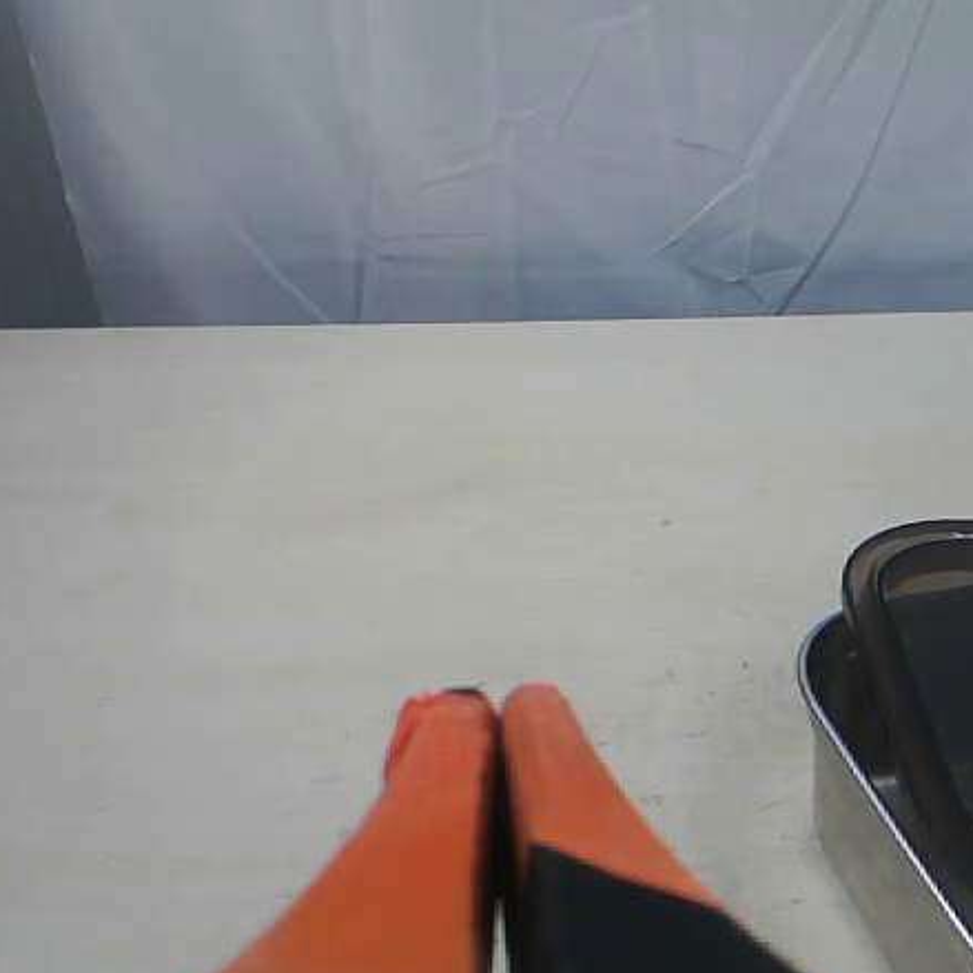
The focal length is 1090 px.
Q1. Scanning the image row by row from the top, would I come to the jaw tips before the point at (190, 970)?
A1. Yes.

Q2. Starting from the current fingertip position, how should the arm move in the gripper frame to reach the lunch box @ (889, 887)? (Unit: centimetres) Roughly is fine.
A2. The fingertips need to go 10cm right, 12cm down and 13cm forward.

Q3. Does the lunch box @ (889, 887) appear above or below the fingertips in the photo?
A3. The lunch box @ (889, 887) appears below the fingertips in the photo.

